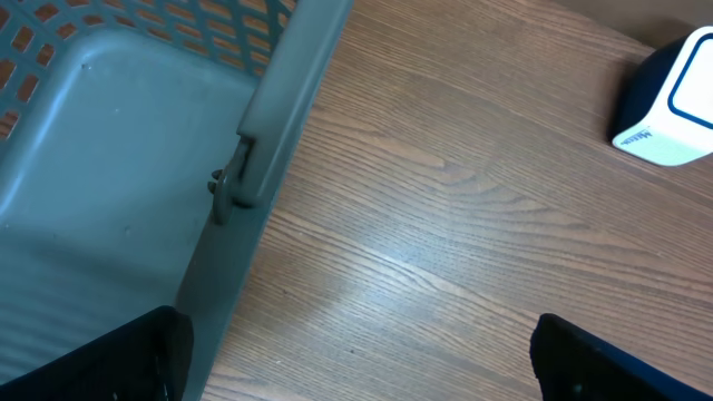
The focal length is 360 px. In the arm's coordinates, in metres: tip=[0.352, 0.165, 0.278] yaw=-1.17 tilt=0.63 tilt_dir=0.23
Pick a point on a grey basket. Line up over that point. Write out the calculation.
Grey basket: at (111, 167)
Going straight down, the gripper lands at: (321, 277)
Offset right in the picture ≈ -0.211 m
Offset up in the picture ≈ 0.106 m
Picture right, in the arm's axes = (cos(yaw), sin(yaw)) = (cos(-1.17), sin(-1.17)) = (0.390, -0.921)
Picture up, in the arm's axes = (-sin(yaw), cos(yaw)) = (0.921, 0.390)
Move = offset right * picture right + offset up * picture up = -0.211 * (0.390, -0.921) + 0.106 * (0.921, 0.390) = (0.015, 0.236) m
New position = tip + move = (0.352, 0.165) + (0.015, 0.236) = (0.367, 0.401) m
Length of the move = sqrt(0.015^2 + 0.236^2) = 0.236 m
Lined up before moving (within 0.02 m)? 0.236 >= 0.02, so no
